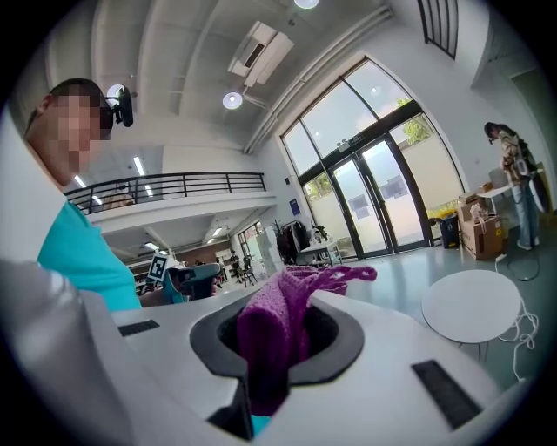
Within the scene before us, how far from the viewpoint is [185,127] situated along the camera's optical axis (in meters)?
3.48

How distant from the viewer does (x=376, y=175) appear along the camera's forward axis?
2454 millimetres

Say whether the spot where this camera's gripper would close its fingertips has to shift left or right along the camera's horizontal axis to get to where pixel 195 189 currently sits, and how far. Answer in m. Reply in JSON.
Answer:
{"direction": "left", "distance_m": 2.451}

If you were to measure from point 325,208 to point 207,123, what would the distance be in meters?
5.33

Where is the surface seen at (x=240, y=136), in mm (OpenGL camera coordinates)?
(-1657, 3469, -4819)

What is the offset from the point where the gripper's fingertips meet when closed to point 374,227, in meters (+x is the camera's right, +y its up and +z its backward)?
(2.191, -0.135, -2.563)

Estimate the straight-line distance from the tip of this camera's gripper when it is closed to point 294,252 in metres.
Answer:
3.73

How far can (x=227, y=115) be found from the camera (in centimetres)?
395.5

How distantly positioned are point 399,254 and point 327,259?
1627 millimetres

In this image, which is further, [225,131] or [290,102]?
[225,131]

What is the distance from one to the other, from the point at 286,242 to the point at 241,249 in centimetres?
337.0

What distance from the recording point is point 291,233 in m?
3.82

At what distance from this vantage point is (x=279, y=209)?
458.4 cm

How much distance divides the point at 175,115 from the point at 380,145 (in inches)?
255.21

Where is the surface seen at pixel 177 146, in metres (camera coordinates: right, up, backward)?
(-3.378, 2.384, -3.315)

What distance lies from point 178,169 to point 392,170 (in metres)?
5.51

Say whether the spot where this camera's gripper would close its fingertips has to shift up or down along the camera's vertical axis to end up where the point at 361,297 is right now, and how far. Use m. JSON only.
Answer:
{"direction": "down", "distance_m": 1.130}

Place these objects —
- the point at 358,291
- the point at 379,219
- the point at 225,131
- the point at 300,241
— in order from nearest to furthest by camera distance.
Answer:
the point at 358,291 < the point at 379,219 < the point at 300,241 < the point at 225,131

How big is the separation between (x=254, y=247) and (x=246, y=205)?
276.9 cm

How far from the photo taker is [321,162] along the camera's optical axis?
3383 mm

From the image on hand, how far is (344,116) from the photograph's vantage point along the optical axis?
2.64m

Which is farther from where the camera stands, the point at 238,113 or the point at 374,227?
the point at 238,113

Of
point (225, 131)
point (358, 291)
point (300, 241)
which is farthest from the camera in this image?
point (225, 131)

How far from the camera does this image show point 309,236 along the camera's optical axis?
3.49 meters

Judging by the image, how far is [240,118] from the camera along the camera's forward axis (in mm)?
4302

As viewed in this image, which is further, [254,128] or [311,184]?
[254,128]

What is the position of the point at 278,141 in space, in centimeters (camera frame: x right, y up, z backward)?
(-5.4, 273.8, -421.5)
